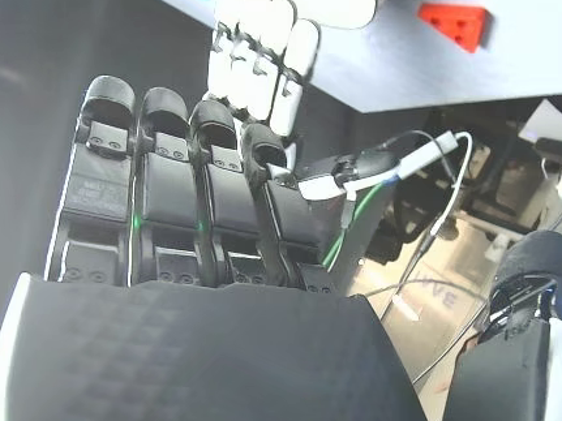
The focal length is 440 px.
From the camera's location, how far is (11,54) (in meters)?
0.797

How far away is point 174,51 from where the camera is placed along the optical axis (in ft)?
2.930

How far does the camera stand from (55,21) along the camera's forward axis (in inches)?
32.06

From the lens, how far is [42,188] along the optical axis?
858 millimetres

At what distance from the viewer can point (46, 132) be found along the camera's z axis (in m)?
0.841

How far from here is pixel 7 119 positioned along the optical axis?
813 millimetres

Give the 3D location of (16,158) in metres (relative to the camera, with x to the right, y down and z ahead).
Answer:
(-0.470, -0.090, 0.830)

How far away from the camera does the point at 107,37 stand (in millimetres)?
848

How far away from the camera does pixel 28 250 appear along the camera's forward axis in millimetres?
872

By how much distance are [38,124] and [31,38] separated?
0.460ft

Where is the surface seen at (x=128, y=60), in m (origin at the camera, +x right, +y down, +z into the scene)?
(-0.278, -0.272, 0.868)

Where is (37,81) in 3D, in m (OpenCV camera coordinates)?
(-0.420, -0.220, 0.820)

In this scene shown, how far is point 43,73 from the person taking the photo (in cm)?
82.2
